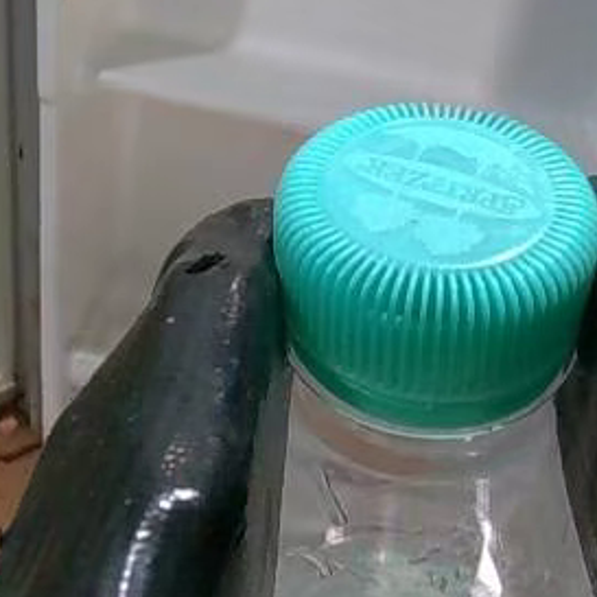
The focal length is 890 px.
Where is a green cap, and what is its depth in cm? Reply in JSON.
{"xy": [436, 228], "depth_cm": 8.0}
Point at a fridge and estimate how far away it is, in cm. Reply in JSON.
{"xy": [42, 16], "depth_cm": 47.4}
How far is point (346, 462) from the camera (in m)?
0.09
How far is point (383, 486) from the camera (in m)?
0.09
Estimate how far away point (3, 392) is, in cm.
78.6
